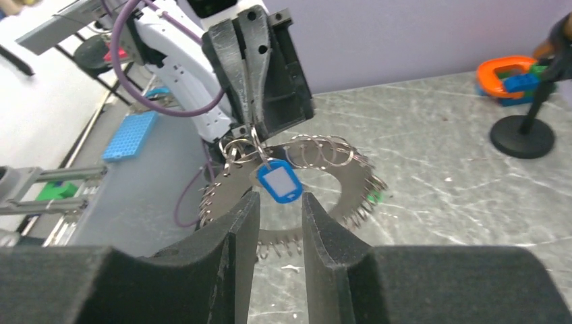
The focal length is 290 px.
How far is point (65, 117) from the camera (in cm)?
242.3
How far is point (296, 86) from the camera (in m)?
0.25
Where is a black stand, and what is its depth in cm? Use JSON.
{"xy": [523, 138], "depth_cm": 58.8}
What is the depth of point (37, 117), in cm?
221.0
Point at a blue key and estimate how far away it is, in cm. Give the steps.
Location: (278, 180)
Edge pixels: (267, 191), (293, 171)
Size in pixels = sqrt((293 - 267)^2 + (191 - 171)^2) = 33 px
Physical size: about 2.1 cm
Distance = focal length * physical size / size in pixels = 290 * 2.1 / 33 = 18.5 cm
